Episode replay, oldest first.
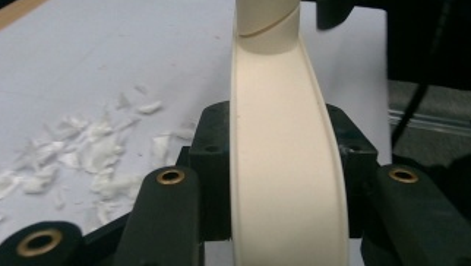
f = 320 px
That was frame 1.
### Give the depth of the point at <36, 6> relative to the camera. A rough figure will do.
It's roughly 539mm from the lens.

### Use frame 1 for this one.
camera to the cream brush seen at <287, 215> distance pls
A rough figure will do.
The camera is 68mm from the cream brush seen at <287, 215>.

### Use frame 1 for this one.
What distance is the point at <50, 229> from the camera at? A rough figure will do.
Its depth is about 64mm.

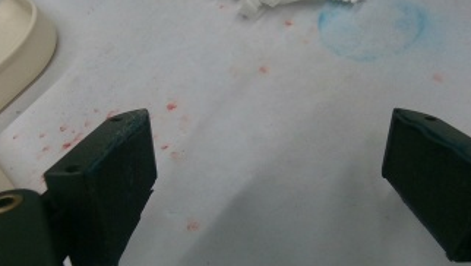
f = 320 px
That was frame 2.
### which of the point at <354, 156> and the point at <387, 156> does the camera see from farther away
The point at <354, 156>, I'd say.

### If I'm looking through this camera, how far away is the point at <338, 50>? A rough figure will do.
Close to 139mm.

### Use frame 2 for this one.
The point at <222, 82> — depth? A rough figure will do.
Looks like 148mm.

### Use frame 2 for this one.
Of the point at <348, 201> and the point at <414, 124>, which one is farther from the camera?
The point at <348, 201> is further.

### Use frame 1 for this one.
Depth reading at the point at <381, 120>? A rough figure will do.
Estimated at 288mm.

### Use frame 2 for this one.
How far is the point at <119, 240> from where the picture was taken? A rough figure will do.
About 79mm.

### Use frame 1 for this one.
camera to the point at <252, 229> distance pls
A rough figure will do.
Looks like 67mm.

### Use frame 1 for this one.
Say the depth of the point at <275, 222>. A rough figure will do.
It's about 68mm away.

